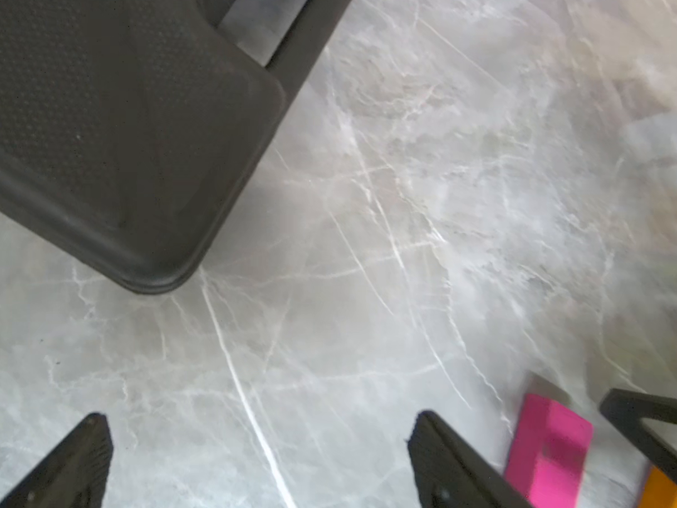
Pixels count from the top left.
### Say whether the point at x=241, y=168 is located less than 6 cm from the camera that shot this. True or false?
False

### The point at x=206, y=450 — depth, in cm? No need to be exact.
15 cm

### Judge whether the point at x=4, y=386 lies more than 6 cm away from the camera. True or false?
True

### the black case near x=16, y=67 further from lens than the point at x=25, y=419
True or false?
False

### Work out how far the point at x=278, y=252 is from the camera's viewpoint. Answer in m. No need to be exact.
0.17 m

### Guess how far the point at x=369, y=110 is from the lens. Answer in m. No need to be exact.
0.19 m

